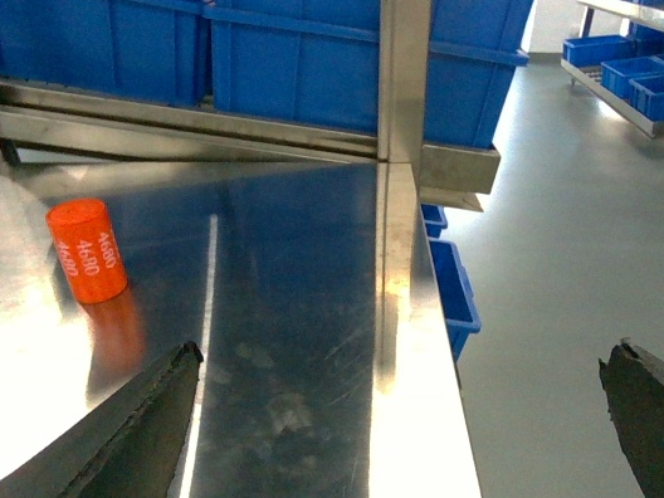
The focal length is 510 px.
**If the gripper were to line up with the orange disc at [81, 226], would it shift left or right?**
Looks like left.

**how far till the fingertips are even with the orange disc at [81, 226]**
Approximately 11.2 inches.

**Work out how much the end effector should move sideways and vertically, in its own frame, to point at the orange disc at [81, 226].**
The gripper should go 9.3 inches left and 4.9 inches down.

